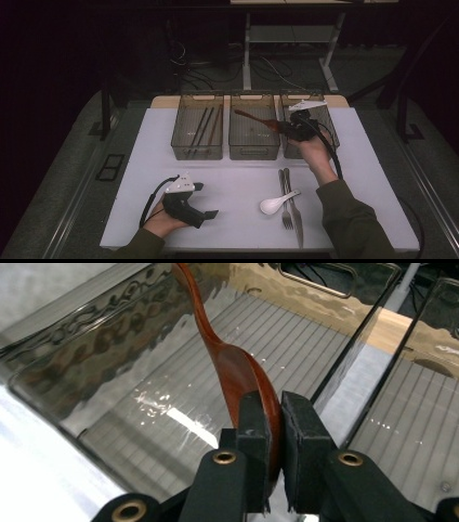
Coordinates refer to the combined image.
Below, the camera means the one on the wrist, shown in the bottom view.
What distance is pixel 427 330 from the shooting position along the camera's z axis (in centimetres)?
24.8

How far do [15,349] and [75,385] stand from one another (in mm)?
41

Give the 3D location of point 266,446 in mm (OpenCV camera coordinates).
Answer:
(10, 14, 73)

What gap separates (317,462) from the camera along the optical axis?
0.235 feet

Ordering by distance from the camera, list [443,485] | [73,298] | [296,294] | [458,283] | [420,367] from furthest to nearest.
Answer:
[73,298]
[296,294]
[420,367]
[458,283]
[443,485]

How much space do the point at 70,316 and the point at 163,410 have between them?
0.322 ft

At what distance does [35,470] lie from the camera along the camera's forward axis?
0.217m

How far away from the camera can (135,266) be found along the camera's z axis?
377 millimetres

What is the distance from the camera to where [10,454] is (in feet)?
0.742

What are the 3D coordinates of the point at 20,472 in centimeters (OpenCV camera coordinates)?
(-15.7, 6.1, 21.7)

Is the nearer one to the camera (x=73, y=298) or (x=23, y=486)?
(x=23, y=486)

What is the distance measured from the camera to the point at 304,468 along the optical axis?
0.237 ft

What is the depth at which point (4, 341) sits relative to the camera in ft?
0.986

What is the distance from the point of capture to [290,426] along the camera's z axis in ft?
0.263

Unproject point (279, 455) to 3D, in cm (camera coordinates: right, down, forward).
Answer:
(1.6, 2.0, 8.6)

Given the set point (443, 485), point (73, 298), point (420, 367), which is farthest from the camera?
point (73, 298)

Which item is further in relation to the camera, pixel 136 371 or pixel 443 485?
pixel 136 371

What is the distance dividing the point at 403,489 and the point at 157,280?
0.258 meters

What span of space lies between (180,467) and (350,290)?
9.05 inches

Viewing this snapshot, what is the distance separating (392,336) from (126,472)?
27.1 centimetres

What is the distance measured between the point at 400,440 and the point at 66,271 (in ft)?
1.286

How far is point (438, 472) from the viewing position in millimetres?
198

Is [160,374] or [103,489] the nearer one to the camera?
[103,489]
